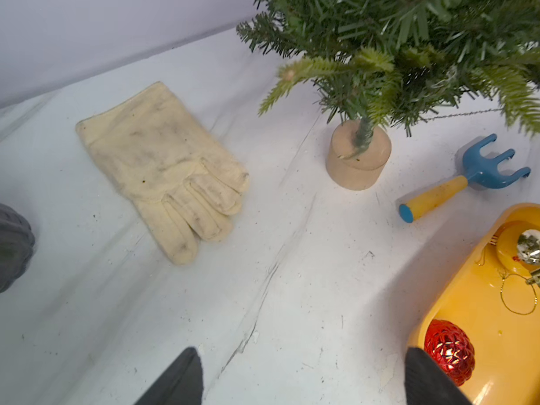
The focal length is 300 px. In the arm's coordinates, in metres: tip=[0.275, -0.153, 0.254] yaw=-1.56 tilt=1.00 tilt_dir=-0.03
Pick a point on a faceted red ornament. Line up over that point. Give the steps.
Faceted red ornament: at (447, 345)
Going straight down, the gripper lands at: (294, 374)
Offset right in the picture ≈ 0.143 m
Offset up in the picture ≈ 0.022 m
Picture right, in the arm's axes = (cos(yaw), sin(yaw)) = (cos(-1.56), sin(-1.56)) = (0.011, -1.000)
Picture up, in the arm's axes = (-sin(yaw), cos(yaw)) = (1.000, 0.011)
Move = offset right × picture right + offset up × picture up = 0.143 × (0.011, -1.000) + 0.022 × (1.000, 0.011) = (0.024, -0.143) m
New position = tip + move = (0.275, -0.153) + (0.024, -0.143) = (0.299, -0.296) m
Length of the move = √(0.024² + (-0.143)²) = 0.145 m
Lined up before the move (within 0.02 m)? 0.145 ≥ 0.02, so no
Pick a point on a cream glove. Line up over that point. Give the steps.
Cream glove: at (163, 160)
Going straight down, the gripper lands at: (294, 374)
Offset right in the picture ≈ -0.178 m
Offset up in the picture ≈ 0.230 m
Picture right, in the arm's axes = (cos(yaw), sin(yaw)) = (cos(-1.56), sin(-1.56)) = (0.011, -1.000)
Picture up, in the arm's axes = (-sin(yaw), cos(yaw)) = (1.000, 0.011)
Move = offset right × picture right + offset up × picture up = -0.178 × (0.011, -1.000) + 0.230 × (1.000, 0.011) = (0.228, 0.181) m
New position = tip + move = (0.275, -0.153) + (0.228, 0.181) = (0.503, 0.028) m
Length of the move = √(0.228² + 0.181²) = 0.291 m
Lined up before the move (within 0.02 m)? 0.291 ≥ 0.02, so no
